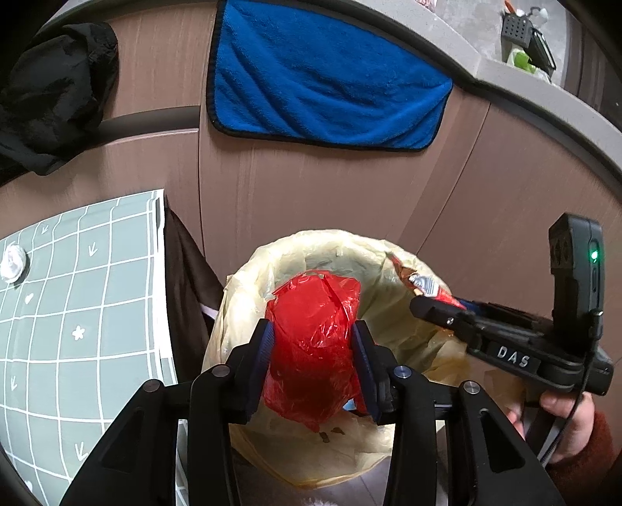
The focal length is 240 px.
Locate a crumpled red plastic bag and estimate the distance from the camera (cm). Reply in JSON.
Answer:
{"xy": [313, 335], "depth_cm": 10.6}

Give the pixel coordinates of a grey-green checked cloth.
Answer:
(78,311)

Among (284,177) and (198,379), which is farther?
(284,177)

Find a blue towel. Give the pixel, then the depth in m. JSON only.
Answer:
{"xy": [323, 86], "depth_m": 0.220}

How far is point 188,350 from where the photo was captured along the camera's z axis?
185mm

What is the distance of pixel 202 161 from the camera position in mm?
241

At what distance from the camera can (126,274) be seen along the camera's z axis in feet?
0.564

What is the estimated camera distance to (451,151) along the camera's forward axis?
353 mm

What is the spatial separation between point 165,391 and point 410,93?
15.61 inches

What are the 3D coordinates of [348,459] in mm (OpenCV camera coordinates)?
(24, 129, 116)

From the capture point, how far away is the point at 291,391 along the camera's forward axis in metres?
0.101

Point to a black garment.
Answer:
(51, 97)

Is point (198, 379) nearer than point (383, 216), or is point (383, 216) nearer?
point (198, 379)

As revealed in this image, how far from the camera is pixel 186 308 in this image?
23.6cm

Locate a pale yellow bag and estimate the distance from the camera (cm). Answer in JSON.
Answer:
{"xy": [311, 249], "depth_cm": 25.1}

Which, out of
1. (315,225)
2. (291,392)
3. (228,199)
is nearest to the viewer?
(291,392)

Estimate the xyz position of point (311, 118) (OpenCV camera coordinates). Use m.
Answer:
(0.000, -0.170, 0.246)

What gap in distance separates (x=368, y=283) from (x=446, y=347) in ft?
0.407

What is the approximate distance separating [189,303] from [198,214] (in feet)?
0.384

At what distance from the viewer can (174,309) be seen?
0.181 metres

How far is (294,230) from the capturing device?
37.5 cm

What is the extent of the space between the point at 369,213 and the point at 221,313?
324 millimetres
